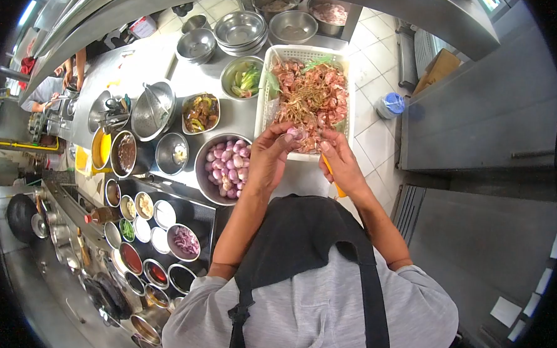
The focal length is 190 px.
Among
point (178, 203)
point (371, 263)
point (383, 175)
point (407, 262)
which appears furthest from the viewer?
point (383, 175)

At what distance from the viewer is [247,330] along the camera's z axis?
0.170 m

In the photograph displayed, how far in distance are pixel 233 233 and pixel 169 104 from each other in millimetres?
582

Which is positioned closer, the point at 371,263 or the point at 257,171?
the point at 371,263

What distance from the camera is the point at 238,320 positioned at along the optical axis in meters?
0.178

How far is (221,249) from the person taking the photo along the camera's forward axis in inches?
16.04

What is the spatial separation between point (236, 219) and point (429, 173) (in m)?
1.269

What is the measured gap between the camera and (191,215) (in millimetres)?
736

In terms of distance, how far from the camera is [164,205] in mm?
670

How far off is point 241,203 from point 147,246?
72.5 cm

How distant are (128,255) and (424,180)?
184.3 cm

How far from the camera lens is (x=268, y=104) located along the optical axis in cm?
51.5

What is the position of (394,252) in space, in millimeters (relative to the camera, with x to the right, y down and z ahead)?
(255, 176, 344)

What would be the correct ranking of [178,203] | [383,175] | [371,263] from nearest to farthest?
[371,263], [178,203], [383,175]

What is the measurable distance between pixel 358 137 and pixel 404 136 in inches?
14.77

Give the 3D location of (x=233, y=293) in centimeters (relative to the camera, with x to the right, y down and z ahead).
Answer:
(-6.5, 17.5, 23.6)

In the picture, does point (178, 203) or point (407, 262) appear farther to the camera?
point (178, 203)

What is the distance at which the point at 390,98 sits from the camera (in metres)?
1.152

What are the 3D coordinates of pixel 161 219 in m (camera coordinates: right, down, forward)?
(-0.476, 0.190, 0.666)

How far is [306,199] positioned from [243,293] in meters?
0.266

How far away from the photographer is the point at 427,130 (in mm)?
968

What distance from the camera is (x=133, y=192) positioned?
0.761m

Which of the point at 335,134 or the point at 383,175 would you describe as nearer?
the point at 335,134
